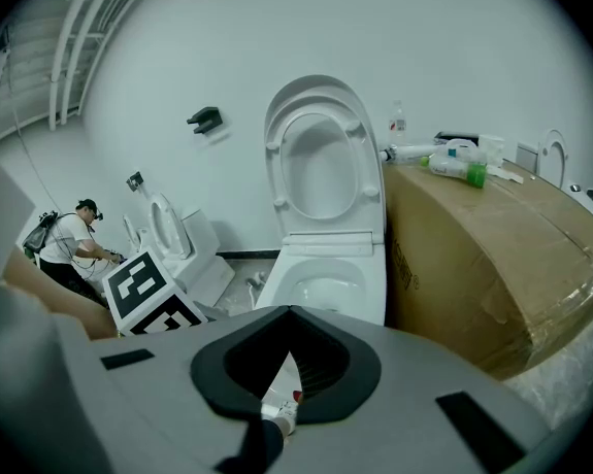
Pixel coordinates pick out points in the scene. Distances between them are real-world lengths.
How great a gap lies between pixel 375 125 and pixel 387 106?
8.8 centimetres

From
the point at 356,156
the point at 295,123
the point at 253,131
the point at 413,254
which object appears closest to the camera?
the point at 413,254

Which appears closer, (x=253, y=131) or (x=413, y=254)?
(x=413, y=254)

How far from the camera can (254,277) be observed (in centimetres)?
113.0

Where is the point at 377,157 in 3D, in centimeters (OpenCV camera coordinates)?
(22.5, -21.7, 37.2)

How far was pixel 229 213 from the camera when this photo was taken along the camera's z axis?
1.070 metres

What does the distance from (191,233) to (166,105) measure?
2.977ft

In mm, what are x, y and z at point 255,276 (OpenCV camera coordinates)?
(-292, 284, 1072)

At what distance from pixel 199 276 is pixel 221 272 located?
201 mm

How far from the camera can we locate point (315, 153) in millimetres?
479

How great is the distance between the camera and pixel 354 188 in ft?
1.543

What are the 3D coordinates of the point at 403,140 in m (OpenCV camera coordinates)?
(0.423, -0.371, 0.481)

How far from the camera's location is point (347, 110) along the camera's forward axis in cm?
33.5

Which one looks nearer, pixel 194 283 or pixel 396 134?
pixel 396 134

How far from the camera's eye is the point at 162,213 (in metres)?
0.757

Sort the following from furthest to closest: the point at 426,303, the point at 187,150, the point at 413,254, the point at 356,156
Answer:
the point at 187,150, the point at 356,156, the point at 413,254, the point at 426,303

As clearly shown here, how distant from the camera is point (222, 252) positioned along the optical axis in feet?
4.446

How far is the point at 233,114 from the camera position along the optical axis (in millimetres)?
657

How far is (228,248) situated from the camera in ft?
4.337

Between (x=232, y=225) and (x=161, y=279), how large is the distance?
43.17 inches

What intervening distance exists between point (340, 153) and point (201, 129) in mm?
771

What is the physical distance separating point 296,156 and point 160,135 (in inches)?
45.21

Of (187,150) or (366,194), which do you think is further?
(187,150)
